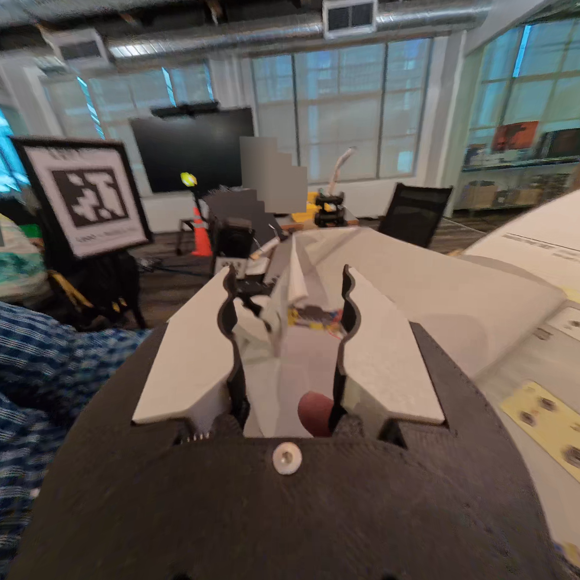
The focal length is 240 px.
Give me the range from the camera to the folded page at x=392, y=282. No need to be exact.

Measured from the camera, the folded page at x=392, y=282 is 24 centimeters away.

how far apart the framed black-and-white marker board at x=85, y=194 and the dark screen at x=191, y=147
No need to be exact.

The distance of the framed black-and-white marker board at x=85, y=194 from the dark screen at x=191, y=147 is about 330 centimeters.

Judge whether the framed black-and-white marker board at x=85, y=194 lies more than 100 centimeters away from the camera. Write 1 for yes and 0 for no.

0

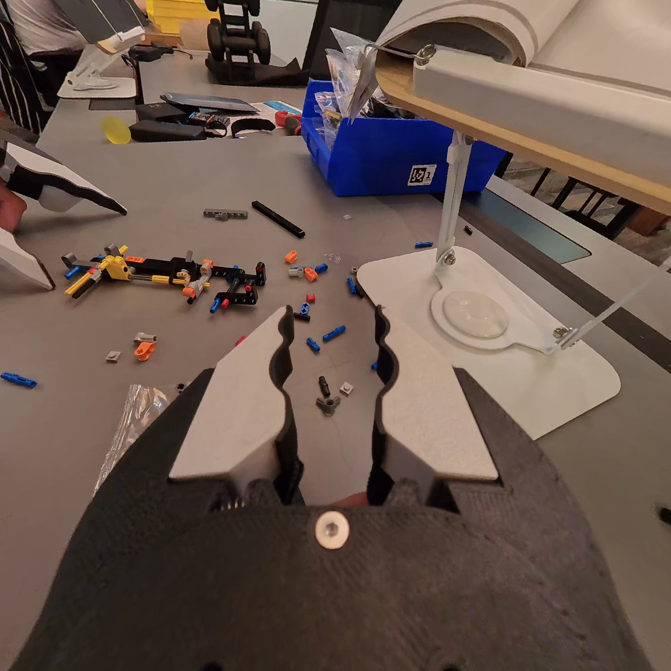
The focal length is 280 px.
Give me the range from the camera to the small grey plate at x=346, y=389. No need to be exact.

Measured from the camera, the small grey plate at x=346, y=389 is 22 centimeters away.

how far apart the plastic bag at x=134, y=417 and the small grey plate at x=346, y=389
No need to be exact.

The distance of the plastic bag at x=134, y=417 from the small grey plate at x=346, y=389 is about 15 centimeters.

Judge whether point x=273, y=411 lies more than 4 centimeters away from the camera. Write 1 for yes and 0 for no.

1

